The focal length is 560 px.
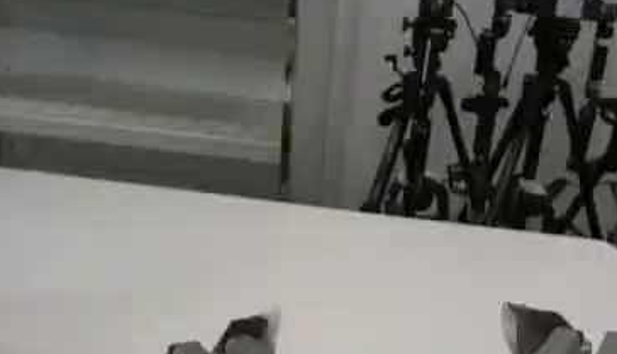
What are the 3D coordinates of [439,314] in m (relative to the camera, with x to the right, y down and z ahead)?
(0.114, 0.118, 0.470)

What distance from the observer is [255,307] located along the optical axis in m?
0.470

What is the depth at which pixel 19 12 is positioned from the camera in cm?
157.6

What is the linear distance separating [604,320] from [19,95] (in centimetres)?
136.6

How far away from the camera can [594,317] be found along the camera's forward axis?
47.2cm

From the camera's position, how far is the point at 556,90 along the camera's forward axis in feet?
3.865

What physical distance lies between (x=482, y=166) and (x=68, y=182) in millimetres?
837

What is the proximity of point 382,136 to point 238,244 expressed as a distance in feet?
3.692

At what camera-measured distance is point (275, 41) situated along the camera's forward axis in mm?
1465

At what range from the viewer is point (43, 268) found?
0.516 m

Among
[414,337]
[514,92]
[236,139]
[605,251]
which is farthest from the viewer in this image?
[514,92]

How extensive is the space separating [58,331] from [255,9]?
1.153m

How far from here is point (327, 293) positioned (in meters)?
0.495

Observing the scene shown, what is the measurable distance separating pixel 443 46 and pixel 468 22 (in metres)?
0.565

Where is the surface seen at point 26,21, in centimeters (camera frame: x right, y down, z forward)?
(-72.4, -40.2, 157.8)

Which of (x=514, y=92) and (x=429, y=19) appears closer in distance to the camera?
(x=429, y=19)

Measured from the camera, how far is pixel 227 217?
641 mm

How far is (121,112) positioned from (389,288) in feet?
3.213

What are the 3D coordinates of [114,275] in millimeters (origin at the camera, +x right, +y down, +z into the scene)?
(-167, 86, 511)

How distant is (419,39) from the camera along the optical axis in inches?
46.24

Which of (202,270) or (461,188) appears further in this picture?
(461,188)

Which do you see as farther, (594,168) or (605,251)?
(594,168)

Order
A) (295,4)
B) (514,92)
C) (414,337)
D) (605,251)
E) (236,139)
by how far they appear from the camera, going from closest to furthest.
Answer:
1. (414,337)
2. (605,251)
3. (295,4)
4. (236,139)
5. (514,92)
